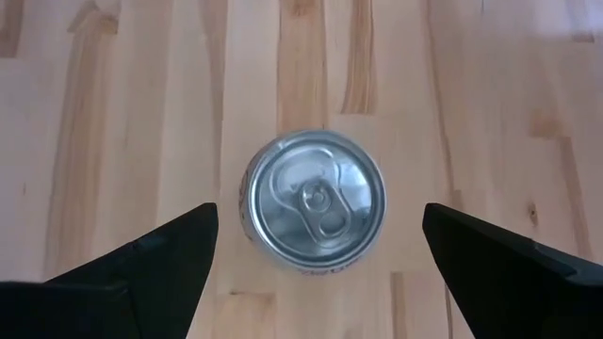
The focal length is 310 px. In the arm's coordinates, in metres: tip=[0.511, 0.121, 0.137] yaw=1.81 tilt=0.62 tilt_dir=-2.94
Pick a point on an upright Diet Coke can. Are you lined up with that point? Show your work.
Upright Diet Coke can: at (316, 200)
Going straight down, the gripper lands at: (326, 219)
Error right in the picture: about -0.003 m
Error up in the picture: about 0.008 m
Picture right, in the arm's axes = (cos(yaw), sin(yaw)) = (cos(1.81), sin(1.81)) = (-0.237, 0.972)
Picture up, in the arm's axes = (-sin(yaw), cos(yaw)) = (-0.972, -0.237)
Move = error right * picture right + error up * picture up = -0.003 * (-0.237, 0.972) + 0.008 * (-0.972, -0.237) = (-0.007, -0.005) m
Target = tip + move = (0.511, 0.121) + (-0.007, -0.005) = (0.504, 0.116) m
Length of the move = sqrt((-0.007)^2 + (-0.005)^2) = 0.009 m
Lined up (within 0.02 m)? 0.009 < 0.02, so yes
